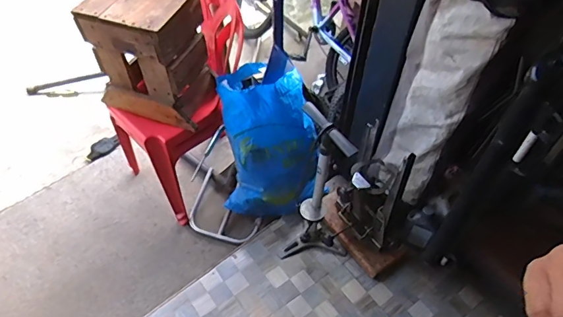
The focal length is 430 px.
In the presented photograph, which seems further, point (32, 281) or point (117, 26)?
point (32, 281)

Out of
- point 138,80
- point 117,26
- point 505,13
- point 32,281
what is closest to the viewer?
point 505,13

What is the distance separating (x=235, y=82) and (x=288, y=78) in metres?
0.185

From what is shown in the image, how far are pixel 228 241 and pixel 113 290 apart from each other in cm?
46.4

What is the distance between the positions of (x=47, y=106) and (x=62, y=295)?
1077 millimetres

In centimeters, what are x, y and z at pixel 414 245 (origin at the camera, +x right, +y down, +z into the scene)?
(50.1, 32.5, 162.4)

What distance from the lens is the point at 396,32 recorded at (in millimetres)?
1241

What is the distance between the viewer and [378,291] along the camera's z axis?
1524mm

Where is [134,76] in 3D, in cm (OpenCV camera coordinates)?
(-48.9, -27.0, 143.7)

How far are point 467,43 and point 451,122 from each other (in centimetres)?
25.2

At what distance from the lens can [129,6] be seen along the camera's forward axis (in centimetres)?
129.5

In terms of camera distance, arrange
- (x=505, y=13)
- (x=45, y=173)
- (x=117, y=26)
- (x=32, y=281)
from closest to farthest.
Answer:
(x=505, y=13) < (x=117, y=26) < (x=32, y=281) < (x=45, y=173)

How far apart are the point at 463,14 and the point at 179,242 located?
1327 millimetres

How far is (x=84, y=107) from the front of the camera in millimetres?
2231

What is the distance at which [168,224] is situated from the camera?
6.011ft

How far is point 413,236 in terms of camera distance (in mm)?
1601

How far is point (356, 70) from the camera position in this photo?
149.4 cm

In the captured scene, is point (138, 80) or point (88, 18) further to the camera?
point (138, 80)

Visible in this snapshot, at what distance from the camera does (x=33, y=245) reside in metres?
1.707

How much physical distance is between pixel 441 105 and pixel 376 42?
287mm

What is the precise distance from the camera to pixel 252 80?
1.461 m

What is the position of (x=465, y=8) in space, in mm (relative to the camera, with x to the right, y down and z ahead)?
(431, -352, 1016)
